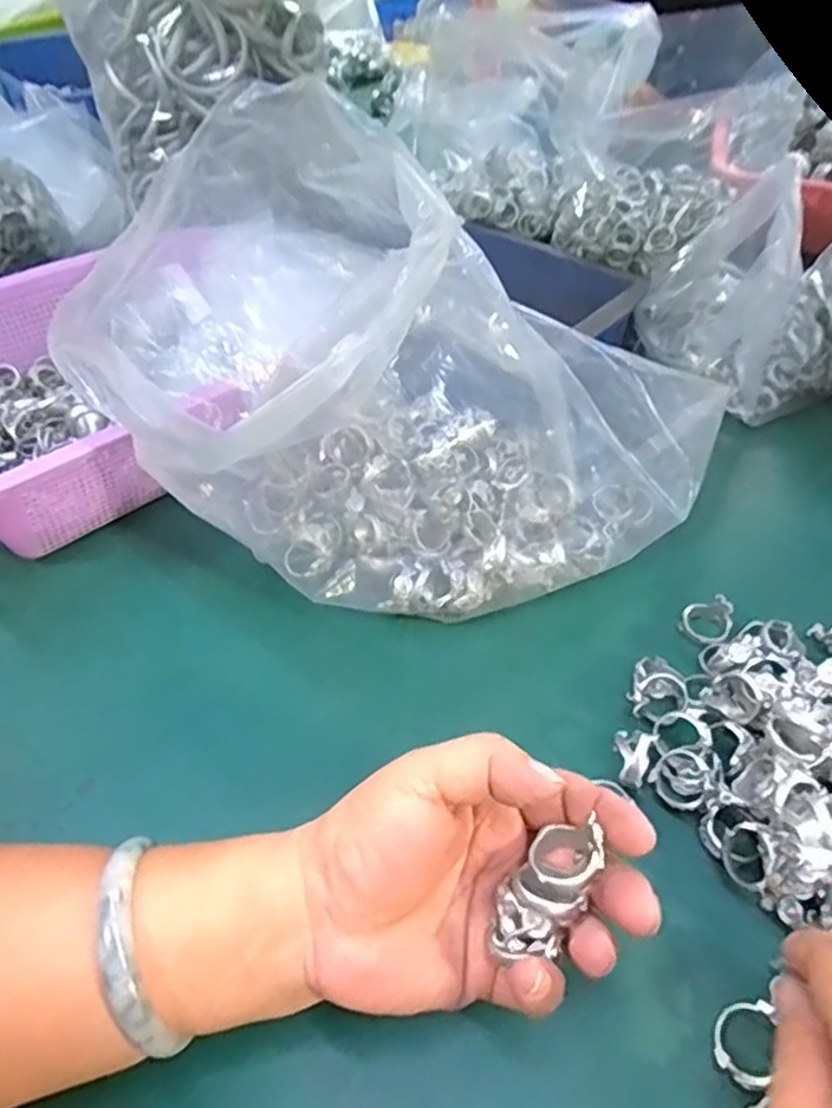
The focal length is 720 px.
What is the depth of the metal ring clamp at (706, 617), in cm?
40.0
